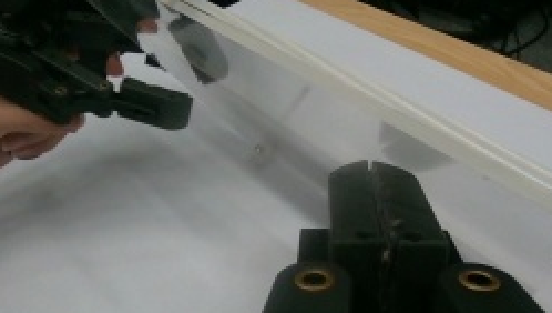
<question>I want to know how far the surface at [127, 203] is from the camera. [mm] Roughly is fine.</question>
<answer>385 mm.</answer>
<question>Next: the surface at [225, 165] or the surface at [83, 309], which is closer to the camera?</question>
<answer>The surface at [83, 309].</answer>
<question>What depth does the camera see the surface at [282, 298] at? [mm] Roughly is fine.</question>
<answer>68 mm.</answer>
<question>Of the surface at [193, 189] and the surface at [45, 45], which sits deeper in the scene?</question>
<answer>The surface at [193, 189].</answer>
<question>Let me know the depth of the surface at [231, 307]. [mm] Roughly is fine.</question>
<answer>302 mm.</answer>
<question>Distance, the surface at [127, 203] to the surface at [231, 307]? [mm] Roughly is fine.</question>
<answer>133 mm.</answer>
